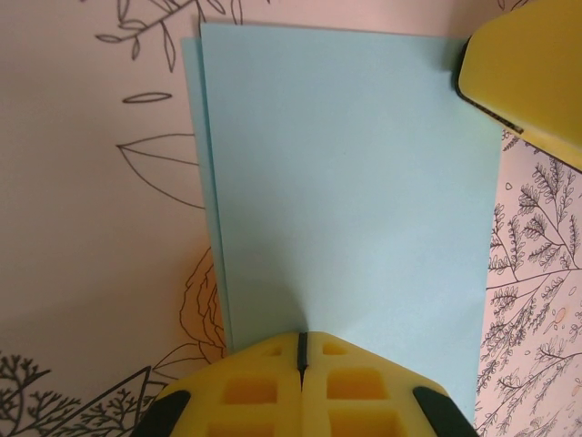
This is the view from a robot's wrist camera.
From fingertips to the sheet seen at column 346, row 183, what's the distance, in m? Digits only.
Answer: 0.045
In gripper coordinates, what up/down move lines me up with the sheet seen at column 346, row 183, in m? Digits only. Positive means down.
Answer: -0.042
